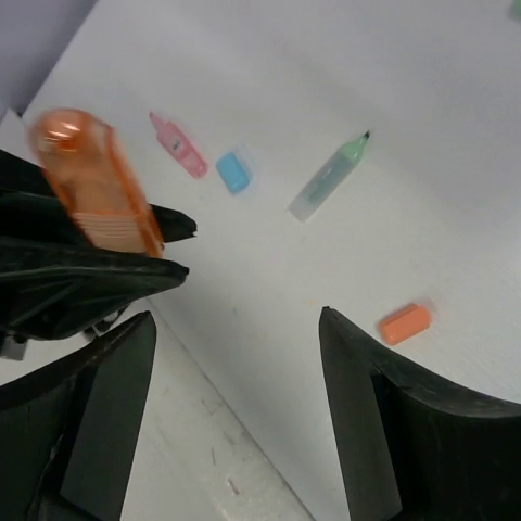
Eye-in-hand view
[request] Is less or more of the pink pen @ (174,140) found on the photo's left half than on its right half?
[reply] more
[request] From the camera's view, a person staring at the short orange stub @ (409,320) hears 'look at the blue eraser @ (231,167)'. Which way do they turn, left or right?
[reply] left
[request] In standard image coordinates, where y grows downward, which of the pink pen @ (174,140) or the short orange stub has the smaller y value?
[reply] the pink pen
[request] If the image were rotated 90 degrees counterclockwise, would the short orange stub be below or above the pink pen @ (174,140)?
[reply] above
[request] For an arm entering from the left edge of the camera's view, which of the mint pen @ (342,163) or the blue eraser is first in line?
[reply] the blue eraser
